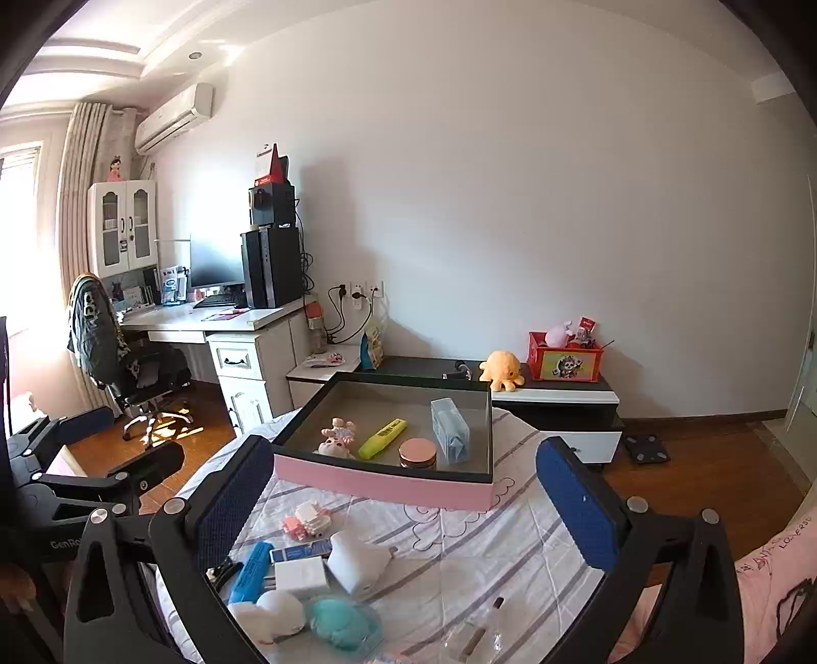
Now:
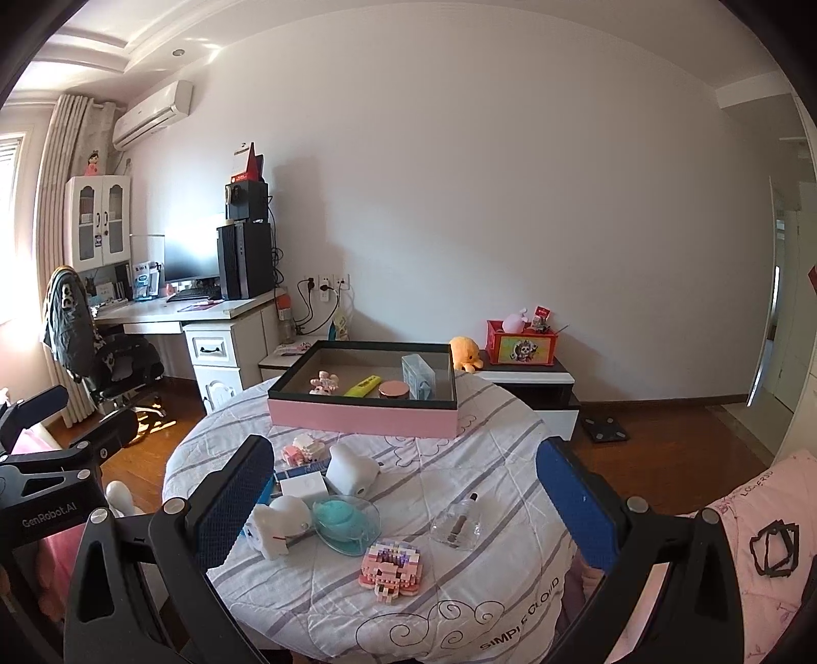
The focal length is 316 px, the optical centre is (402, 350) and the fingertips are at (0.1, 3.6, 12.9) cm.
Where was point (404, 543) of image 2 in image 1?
[406, 658]
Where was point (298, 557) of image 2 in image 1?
[291, 653]
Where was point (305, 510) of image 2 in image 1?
[298, 610]
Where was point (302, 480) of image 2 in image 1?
[299, 567]
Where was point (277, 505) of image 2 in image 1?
[266, 603]
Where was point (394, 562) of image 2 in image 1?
out of view
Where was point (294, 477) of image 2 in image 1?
[292, 561]
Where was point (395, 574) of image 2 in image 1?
out of view
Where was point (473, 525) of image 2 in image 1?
[493, 636]
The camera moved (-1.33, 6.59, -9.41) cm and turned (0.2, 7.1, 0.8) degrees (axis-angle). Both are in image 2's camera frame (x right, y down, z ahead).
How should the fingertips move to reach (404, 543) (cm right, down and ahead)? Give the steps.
Match in image 1: (406, 658)
Lens distortion: too large to triangulate
Estimated depth ≈ 24.2 cm
Right of the camera ≈ 0.2 cm
Down from the camera ≈ 17.2 cm
Offset = (right, down, depth) - fingertips = (0.2, 17.2, 24.2) - (0.1, 3.6, 12.9) = (0.1, 13.6, 11.3) cm
Would closing now pinch that exact spot? no
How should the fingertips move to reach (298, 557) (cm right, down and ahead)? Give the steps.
Match in image 1: (291, 653)
Lens distortion: too large to triangulate
Estimated depth ≈ 23.7 cm
Right of the camera ≈ -9.7 cm
Down from the camera ≈ 19.4 cm
Offset = (right, down, depth) - fingertips = (-9.7, 19.4, 23.7) - (0.1, 3.6, 12.9) = (-9.8, 15.8, 10.8) cm
Would closing now pinch that exact spot? no
